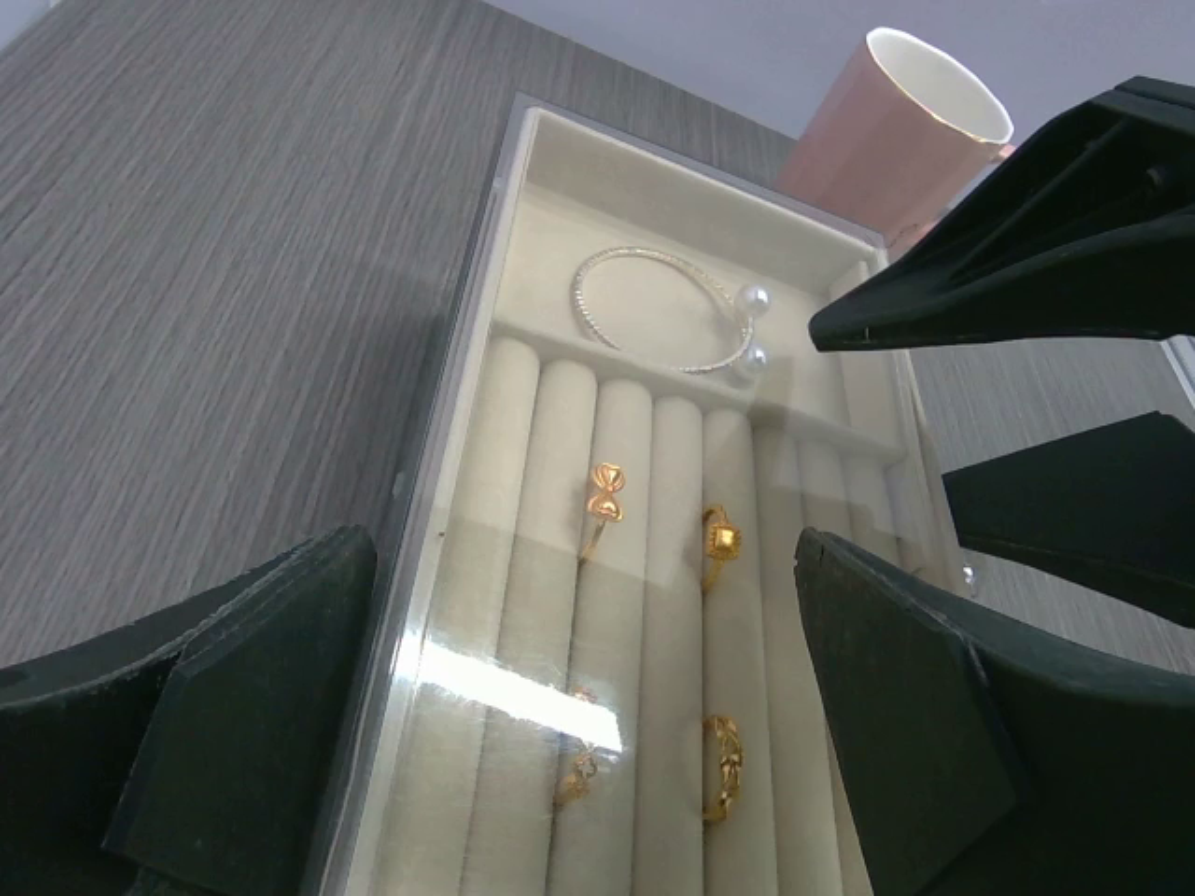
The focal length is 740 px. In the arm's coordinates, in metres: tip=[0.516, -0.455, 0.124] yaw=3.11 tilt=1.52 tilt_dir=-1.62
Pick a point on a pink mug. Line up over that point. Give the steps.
Pink mug: at (906, 126)
Spot straight below the gripper: (572, 556)
Error right in the image ≈ 0.146 m
Error up in the image ≈ 0.233 m
Image right, in the arm's axes = (cos(yaw), sin(yaw)) = (cos(3.11), sin(3.11)) = (-1.000, 0.032)
Image up, in the arm's axes = (-sin(yaw), cos(yaw)) = (-0.032, -1.000)
Move = error right × image right + error up × image up = 0.146 × (-1.000, 0.032) + 0.233 × (-0.032, -1.000) = (-0.153, -0.228) m
Goal = tip + move = (0.516, -0.455) + (-0.153, -0.228) = (0.363, -0.683) m
Distance to move = √((-0.153)² + (-0.228)²) = 0.275 m
Lined up before the move (within 0.02 m)? 0.275 ≥ 0.02, so no
